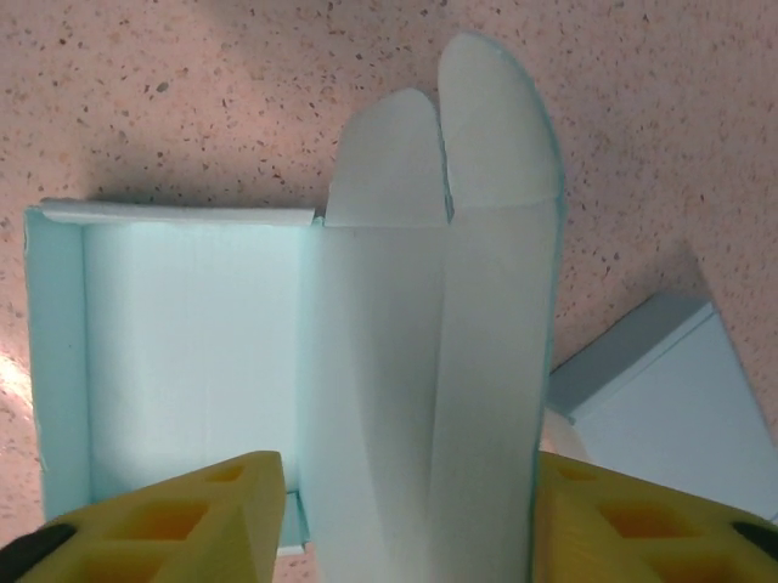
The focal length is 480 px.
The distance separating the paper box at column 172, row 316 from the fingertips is 0.170 m.
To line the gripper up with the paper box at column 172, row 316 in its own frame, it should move 0.106 m left and 0.036 m down.
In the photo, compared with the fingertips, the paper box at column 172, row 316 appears higher.
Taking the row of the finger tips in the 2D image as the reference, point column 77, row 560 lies below it.
